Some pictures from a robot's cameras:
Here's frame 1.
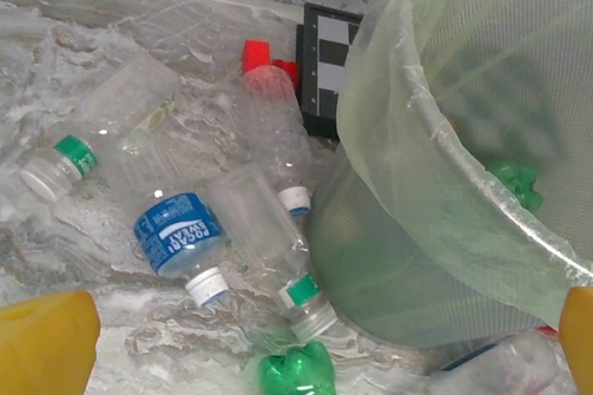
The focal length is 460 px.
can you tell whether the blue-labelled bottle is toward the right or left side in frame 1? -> left
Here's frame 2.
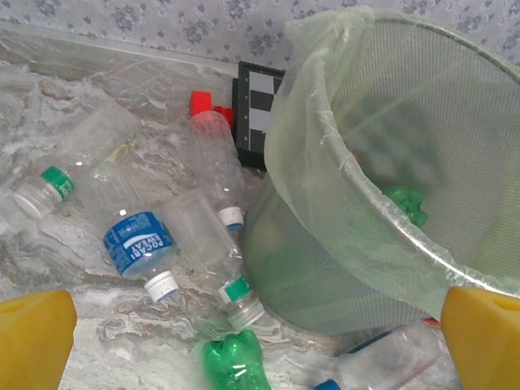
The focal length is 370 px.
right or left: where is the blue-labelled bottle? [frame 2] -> left
